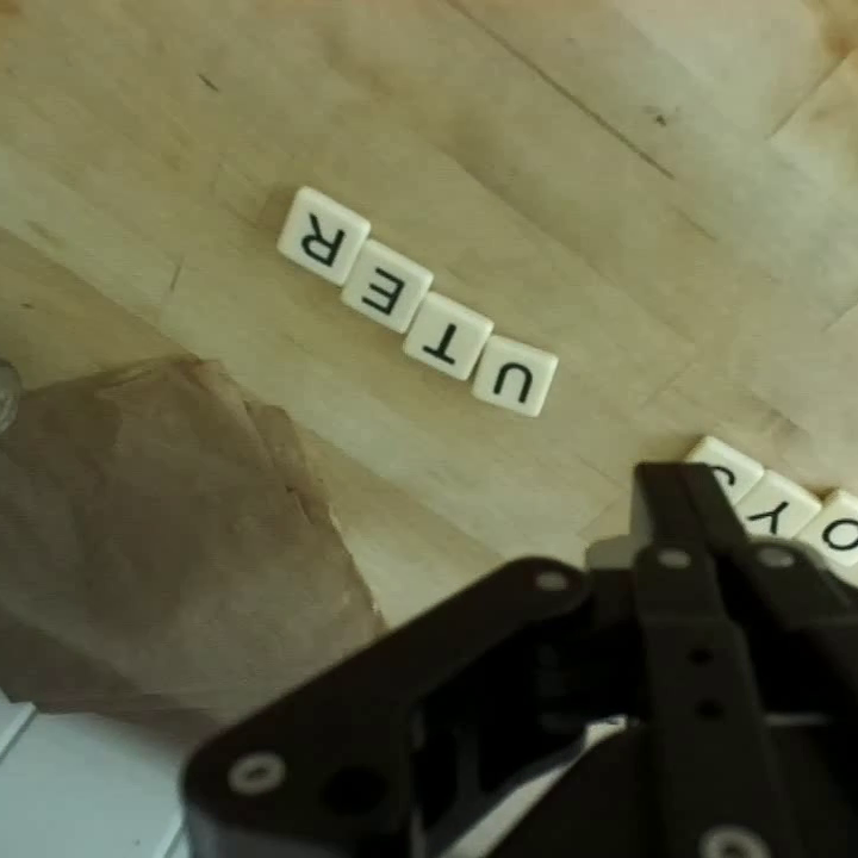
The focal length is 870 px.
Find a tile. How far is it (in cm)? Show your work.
Position in the image: (327, 230)
Edge pixels: (288, 217), (358, 254)
Span in the image = sqrt((358 - 288)^2 + (254 - 217)^2) = 79 px
Real span: about 1.9 cm
Distance from the camera = focal length * real span / span in the image = 870 * 1.9 / 79 = 20.9 cm
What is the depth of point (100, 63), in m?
0.201
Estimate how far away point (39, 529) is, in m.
0.296
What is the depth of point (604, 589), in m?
0.128
